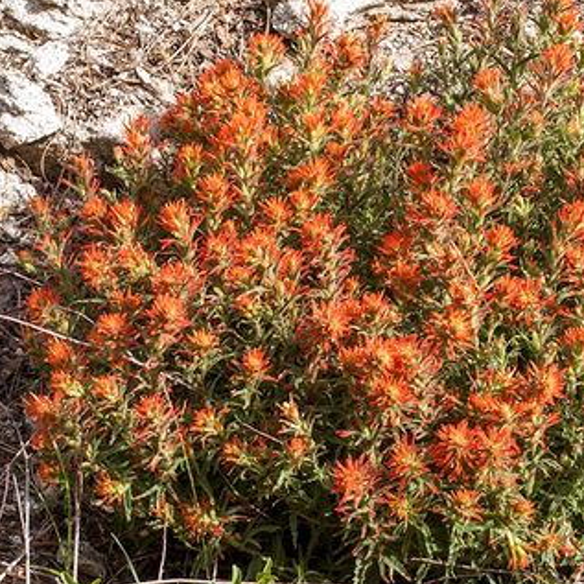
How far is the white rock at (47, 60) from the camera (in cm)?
399.4
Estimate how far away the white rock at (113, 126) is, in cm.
388.3
